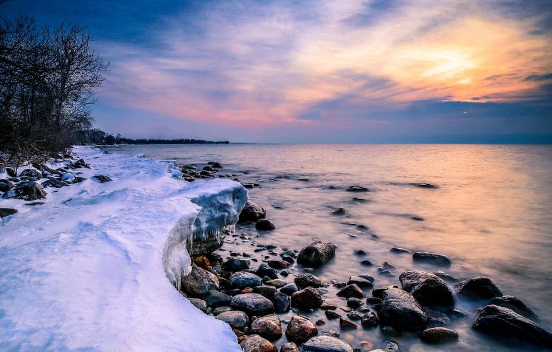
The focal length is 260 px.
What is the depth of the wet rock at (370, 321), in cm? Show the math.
Opposite edges: (360, 320), (379, 320)
Real span ≈ 24.1 cm
Apparent span = 379 - 360 = 19 px
Distance = focal length · real span / apparent span = 260 · 24.1 / 19 = 329.8 cm
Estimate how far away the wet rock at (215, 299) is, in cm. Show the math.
Opposite edges: (203, 299), (231, 298)
Real span ≈ 38.2 cm
Apparent span = √((231 - 203)² + (299 - 298)²) = 28 px
Distance = focal length · real span / apparent span = 260 · 38.2 / 28 = 354.7 cm
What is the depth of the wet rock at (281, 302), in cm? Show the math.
Opposite edges: (279, 291), (279, 313)
Real span ≈ 31.9 cm
Apparent span = 313 - 291 = 22 px
Distance = focal length · real span / apparent span = 260 · 31.9 / 22 = 377.0 cm
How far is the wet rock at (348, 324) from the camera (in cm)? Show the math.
Opposite edges: (339, 326), (358, 326)
Real span ≈ 24.0 cm
Apparent span = 358 - 339 = 19 px
Distance = focal length · real span / apparent span = 260 · 24.0 / 19 = 328.4 cm
